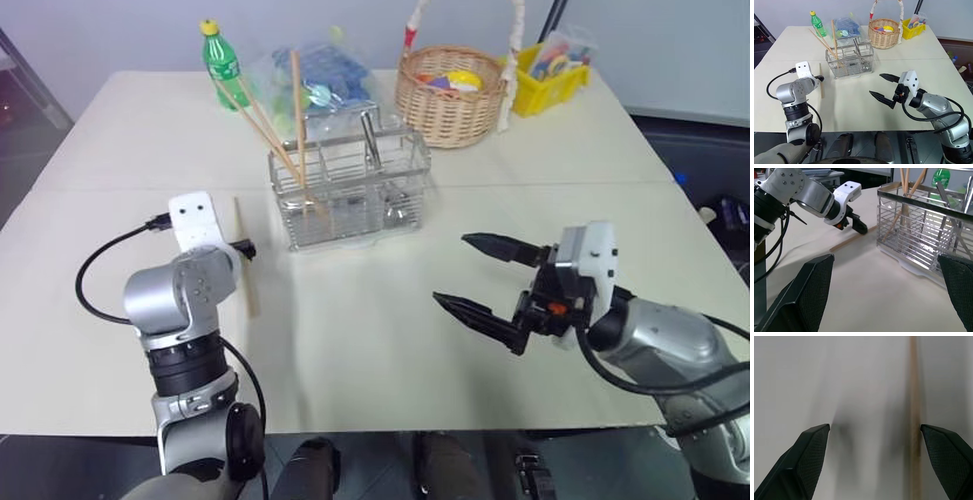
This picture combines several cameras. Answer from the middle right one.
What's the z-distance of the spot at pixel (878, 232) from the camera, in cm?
About 33.9 cm.
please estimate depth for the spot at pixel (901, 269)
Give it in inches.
Estimated at 12.3 in.
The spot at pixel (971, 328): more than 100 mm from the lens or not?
no
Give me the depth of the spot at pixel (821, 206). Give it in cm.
It's roughly 29.8 cm from the lens.
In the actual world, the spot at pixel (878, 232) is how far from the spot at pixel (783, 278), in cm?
I get 22.3 cm.
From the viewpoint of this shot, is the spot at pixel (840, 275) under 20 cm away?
no
